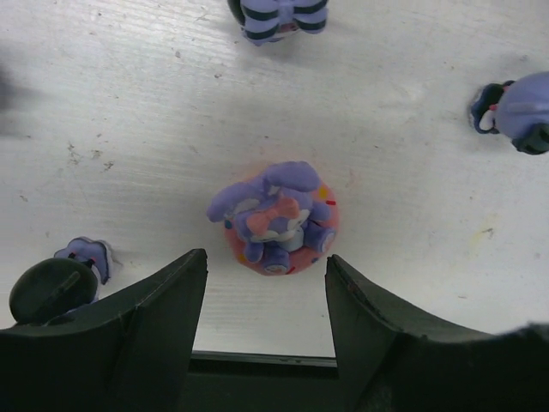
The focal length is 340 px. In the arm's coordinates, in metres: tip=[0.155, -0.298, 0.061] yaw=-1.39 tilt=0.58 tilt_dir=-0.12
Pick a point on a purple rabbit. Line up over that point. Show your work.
Purple rabbit: at (273, 212)
Where the gripper would land: (259, 243)
Offset right in the picture ≈ 0.004 m
Offset up in the picture ≈ 0.021 m
Picture right, in the arm's axes = (cos(yaw), sin(yaw)) = (cos(-1.39), sin(-1.39)) = (0.180, -0.984)
Picture up, in the arm's axes = (-sin(yaw), cos(yaw)) = (0.984, 0.180)
Move = offset right × picture right + offset up × picture up = 0.004 × (0.180, -0.984) + 0.021 × (0.984, 0.180) = (0.021, 0.000) m
New position = tip + move = (0.155, -0.298) + (0.021, 0.000) = (0.176, -0.298) m
Distance to move = √(0.021² + 0.000²) = 0.021 m
Lined up to begin with (within 0.02 m)? 0.021 ≥ 0.02, so no
